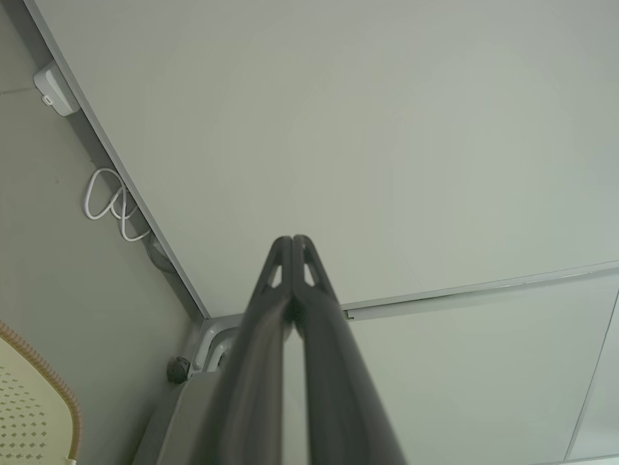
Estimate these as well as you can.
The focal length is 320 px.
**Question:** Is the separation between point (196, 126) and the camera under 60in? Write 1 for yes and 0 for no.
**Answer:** 1

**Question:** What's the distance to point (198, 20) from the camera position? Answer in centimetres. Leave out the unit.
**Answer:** 54

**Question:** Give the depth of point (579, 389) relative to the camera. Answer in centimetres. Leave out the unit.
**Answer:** 111

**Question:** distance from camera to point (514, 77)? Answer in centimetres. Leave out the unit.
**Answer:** 59

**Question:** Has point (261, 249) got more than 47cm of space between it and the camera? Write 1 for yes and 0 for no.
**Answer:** 1

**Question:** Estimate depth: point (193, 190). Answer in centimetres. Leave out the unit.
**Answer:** 73

